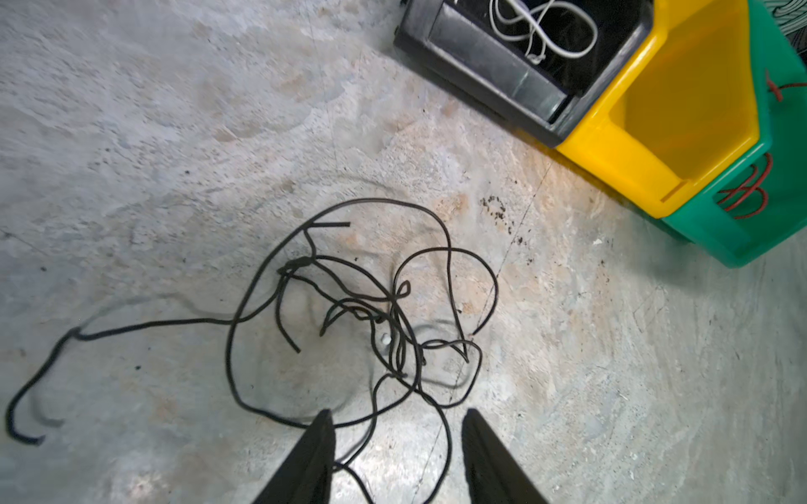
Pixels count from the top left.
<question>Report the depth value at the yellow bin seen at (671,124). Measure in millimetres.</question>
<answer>231 millimetres</answer>
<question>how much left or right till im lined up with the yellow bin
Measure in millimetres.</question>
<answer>Right by 227 millimetres</answer>
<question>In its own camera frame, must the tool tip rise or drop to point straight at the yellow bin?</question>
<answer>Up</answer>
